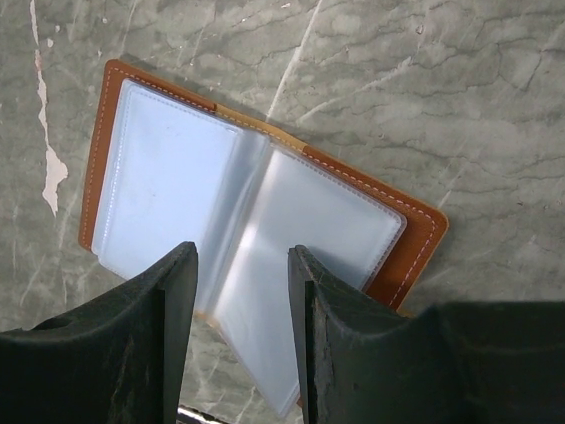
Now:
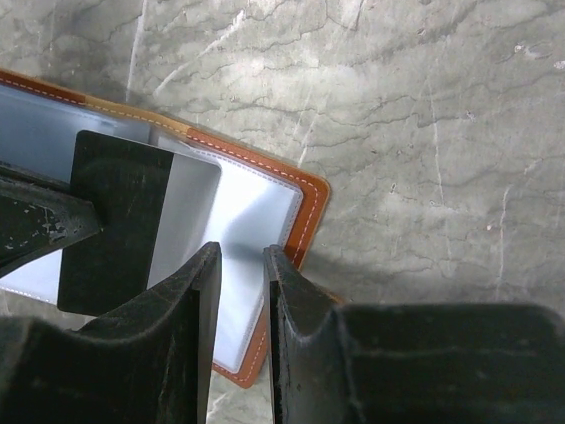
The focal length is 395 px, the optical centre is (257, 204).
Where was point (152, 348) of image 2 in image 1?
on the gripper
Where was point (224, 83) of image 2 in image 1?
[376, 121]
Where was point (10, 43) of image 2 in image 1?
[146, 53]
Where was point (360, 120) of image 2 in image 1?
[512, 173]
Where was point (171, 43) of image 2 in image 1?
[326, 76]
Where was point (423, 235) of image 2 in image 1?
[555, 285]
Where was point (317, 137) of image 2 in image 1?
[464, 183]
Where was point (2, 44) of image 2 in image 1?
[137, 53]
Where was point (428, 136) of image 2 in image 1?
out of view
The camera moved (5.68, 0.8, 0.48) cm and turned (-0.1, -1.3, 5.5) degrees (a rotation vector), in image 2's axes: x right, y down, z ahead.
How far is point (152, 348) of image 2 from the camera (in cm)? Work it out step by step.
In image 1: it moves with the camera, so can't triangulate
Depth ≈ 6.3 cm
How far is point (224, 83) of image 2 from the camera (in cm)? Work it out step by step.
In image 1: (376, 121)
Lens distortion: small
Without the rotation = (376, 121) rotated by (0.1, 1.3, -5.5) degrees = (377, 108)
Disparity in x = 377 - 224 = 153 px
Pixels from centre = 377 - 257 = 120 px
Depth = (focal length · move right - pixels from centre · move ahead) / disparity = (395 · 5.68 - 120 · 0.48) / 153 = (2243.6 - 57.6) / 153 = 2186 / 153 = 14.3 cm
